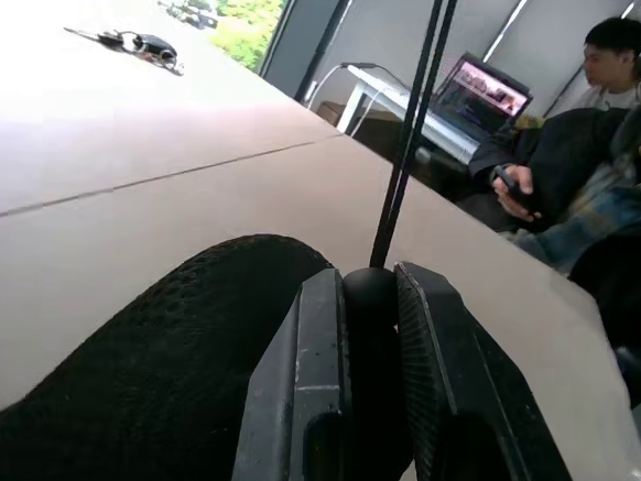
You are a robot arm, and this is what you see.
what depth is the spot at pixel (56, 154) at
I need it in inches. Roughly is fine. Format: JSON

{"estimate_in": 10}

Would the spot at pixel (464, 363) be farther from the viewpoint than the spot at pixel (165, 291)? Format: JSON

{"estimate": false}

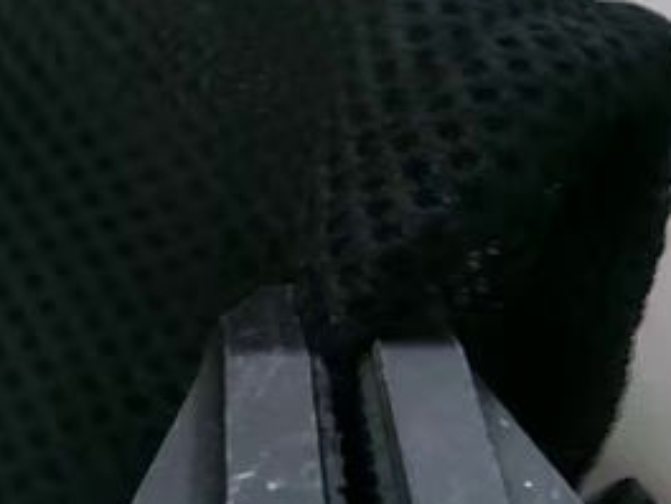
what depth is the spot at pixel (578, 360) at
I need it in inches. Roughly is fine. Format: JSON

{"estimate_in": 4}

Would the black drawstring pouch at (92, 235) be farther from the viewpoint than the spot at pixel (468, 283)? Format: JSON

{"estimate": true}

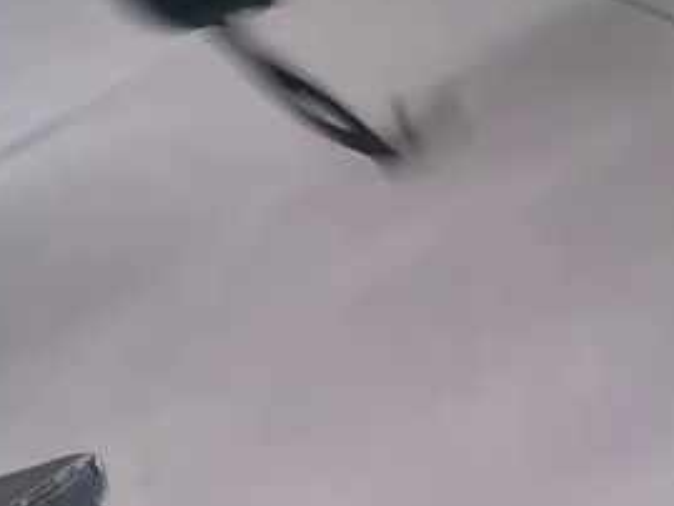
what depth is the spot at pixel (171, 289) at
I need it in inches. Roughly is fine. Format: JSON

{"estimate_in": 9}

Would the spot at pixel (16, 497) be farther from the viewpoint than the spot at pixel (544, 146)? Format: JSON

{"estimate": false}

